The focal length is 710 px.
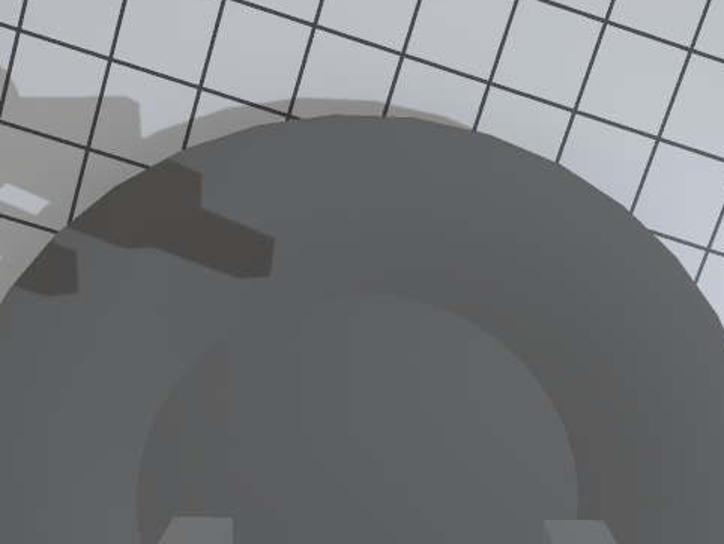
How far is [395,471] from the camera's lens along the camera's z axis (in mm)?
205

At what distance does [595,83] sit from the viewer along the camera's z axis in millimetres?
192

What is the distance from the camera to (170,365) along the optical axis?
7.80 inches

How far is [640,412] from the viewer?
7.71 inches

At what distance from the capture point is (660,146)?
0.639ft

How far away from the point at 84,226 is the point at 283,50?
0.227ft

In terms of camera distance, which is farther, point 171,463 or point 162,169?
point 171,463

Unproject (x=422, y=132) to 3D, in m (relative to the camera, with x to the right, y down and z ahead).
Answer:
(0.015, -0.035, 0.177)

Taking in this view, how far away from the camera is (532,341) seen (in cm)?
19.7

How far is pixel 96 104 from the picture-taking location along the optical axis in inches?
7.56

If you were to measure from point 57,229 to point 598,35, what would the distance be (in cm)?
15.8

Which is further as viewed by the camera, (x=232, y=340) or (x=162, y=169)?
(x=232, y=340)

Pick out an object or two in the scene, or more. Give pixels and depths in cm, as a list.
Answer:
- plate [352,392]: 20.1 cm

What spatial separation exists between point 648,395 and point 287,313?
10.2 centimetres

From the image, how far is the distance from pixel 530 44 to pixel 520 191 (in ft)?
0.14

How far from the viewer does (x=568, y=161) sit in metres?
0.20

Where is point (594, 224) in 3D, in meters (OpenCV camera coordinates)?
(0.060, -0.012, 0.182)
